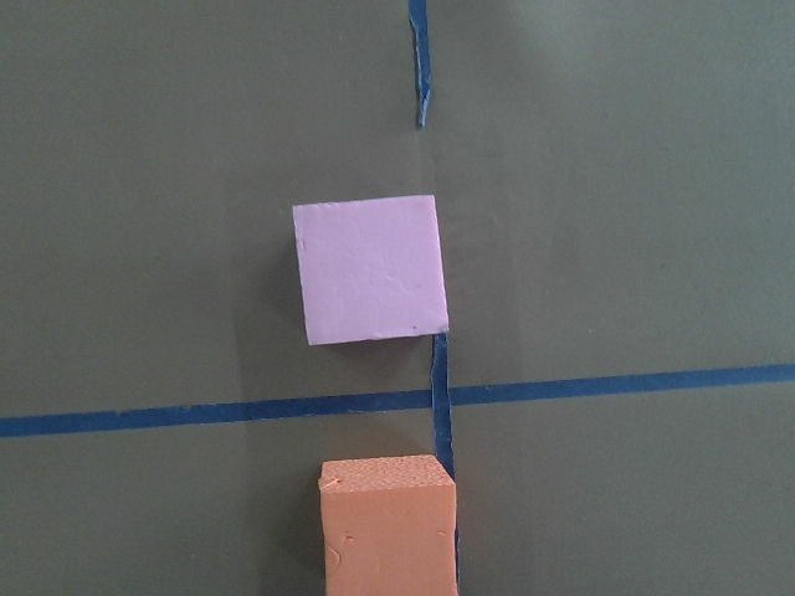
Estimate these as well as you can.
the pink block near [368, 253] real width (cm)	6.1
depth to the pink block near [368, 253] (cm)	24.9
